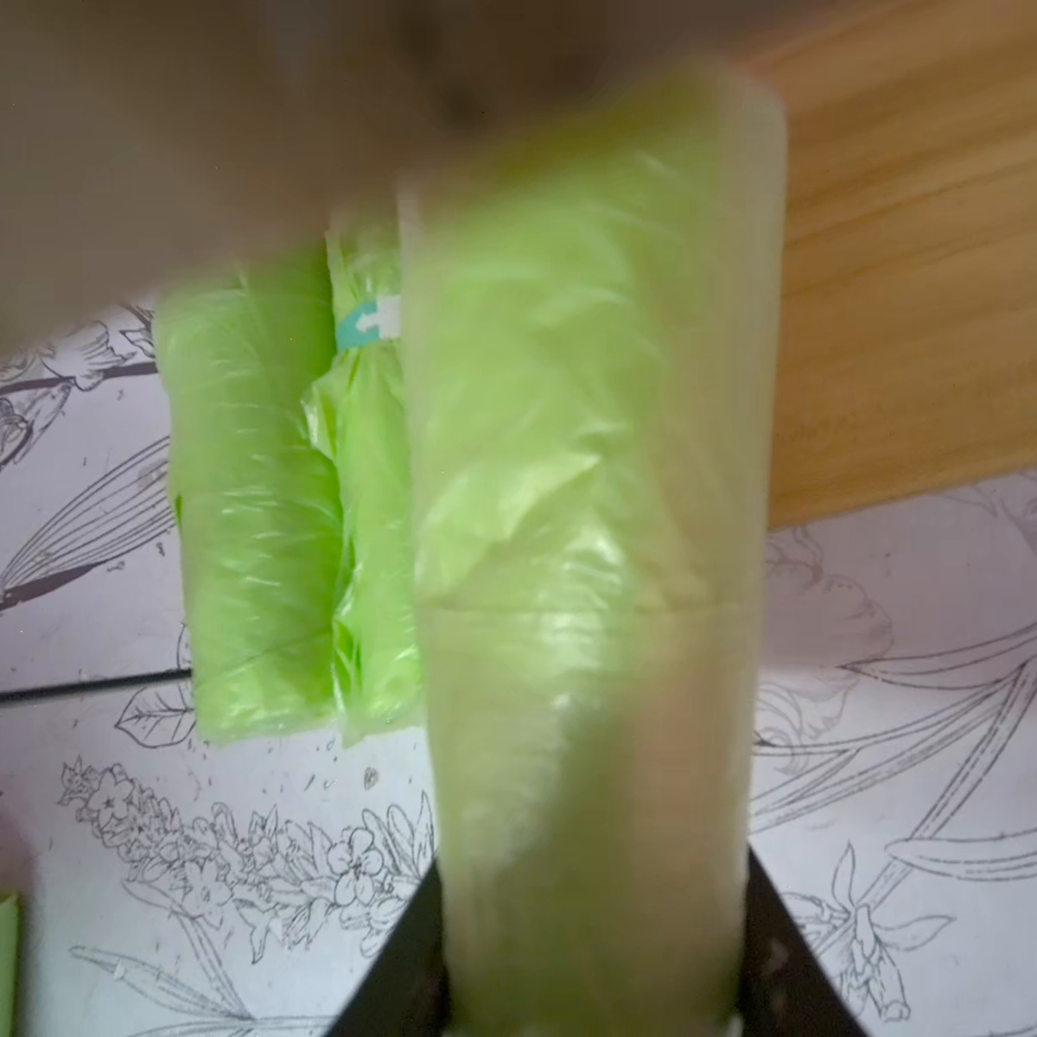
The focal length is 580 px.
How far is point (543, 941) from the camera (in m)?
0.061
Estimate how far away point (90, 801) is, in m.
0.223
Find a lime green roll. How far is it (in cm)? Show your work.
Location: (247, 329)
Endpoints: (238, 267), (284, 732)
Span in pixels = sqrt((284 - 238)^2 + (732 - 267)^2) = 467 px
Actual span: about 11.6 cm
Depth = focal length * actual span / span in pixels = 580 * 11.6 / 467 = 14.4 cm
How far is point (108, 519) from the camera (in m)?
0.238
